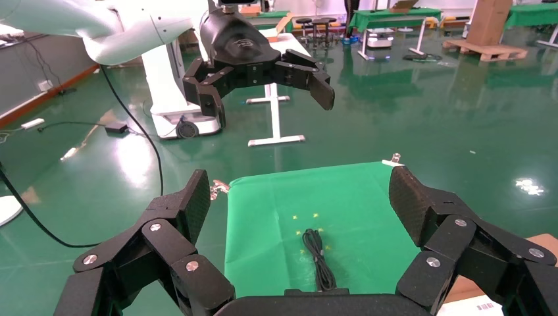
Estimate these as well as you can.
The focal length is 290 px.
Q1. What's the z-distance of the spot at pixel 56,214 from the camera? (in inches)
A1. 52.5in

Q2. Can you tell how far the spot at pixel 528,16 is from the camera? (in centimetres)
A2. 325.2cm

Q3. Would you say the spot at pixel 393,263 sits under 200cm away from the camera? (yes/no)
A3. yes

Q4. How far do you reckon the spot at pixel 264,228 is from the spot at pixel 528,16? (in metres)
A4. 4.157m

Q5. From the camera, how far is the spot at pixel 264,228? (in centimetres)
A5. 90.7cm

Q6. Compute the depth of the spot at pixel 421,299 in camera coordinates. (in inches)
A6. 2.7in

